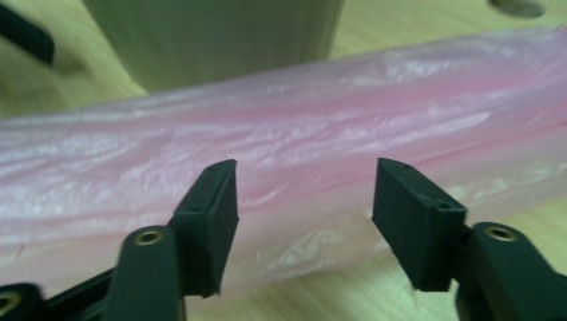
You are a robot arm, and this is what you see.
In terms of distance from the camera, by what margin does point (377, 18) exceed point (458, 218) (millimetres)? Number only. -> 179
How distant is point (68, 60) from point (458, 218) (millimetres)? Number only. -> 254
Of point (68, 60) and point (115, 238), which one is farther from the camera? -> point (68, 60)
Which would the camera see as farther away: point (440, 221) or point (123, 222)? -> point (123, 222)
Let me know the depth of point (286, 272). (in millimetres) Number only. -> 124
